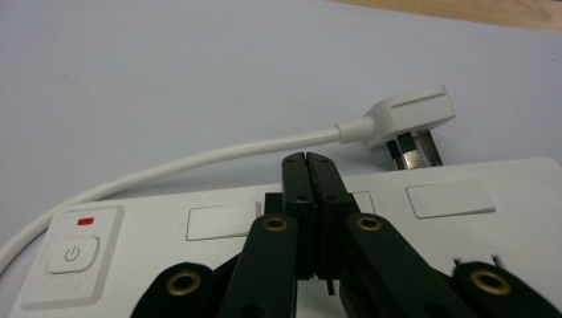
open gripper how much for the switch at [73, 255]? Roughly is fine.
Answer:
roughly 18 millimeters
